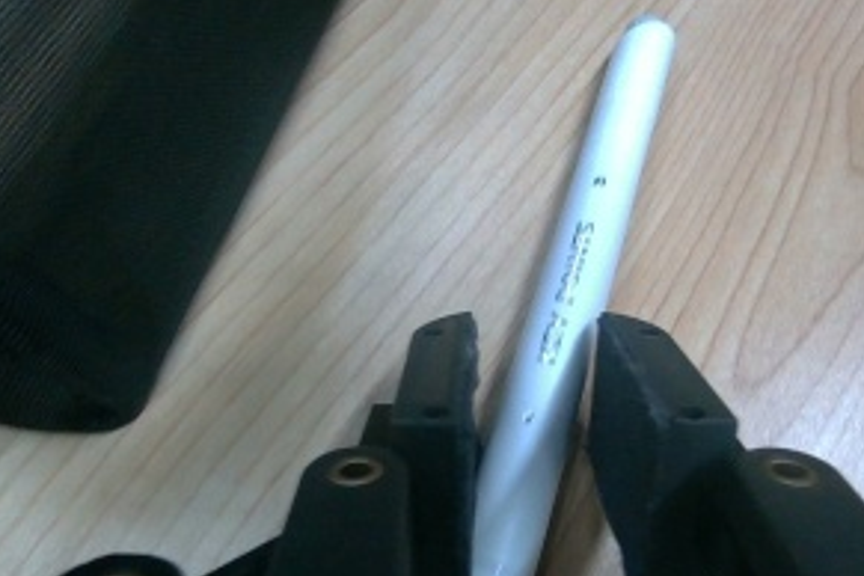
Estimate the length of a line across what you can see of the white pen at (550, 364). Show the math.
Real size ≈ 1.1 cm
Edges: (515, 354), (584, 374)
Size in pixels = sqrt((584 - 515)^2 + (374 - 354)^2) = 72 px
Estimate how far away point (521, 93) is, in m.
0.14
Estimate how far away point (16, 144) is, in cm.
7.4
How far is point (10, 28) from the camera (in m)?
0.07
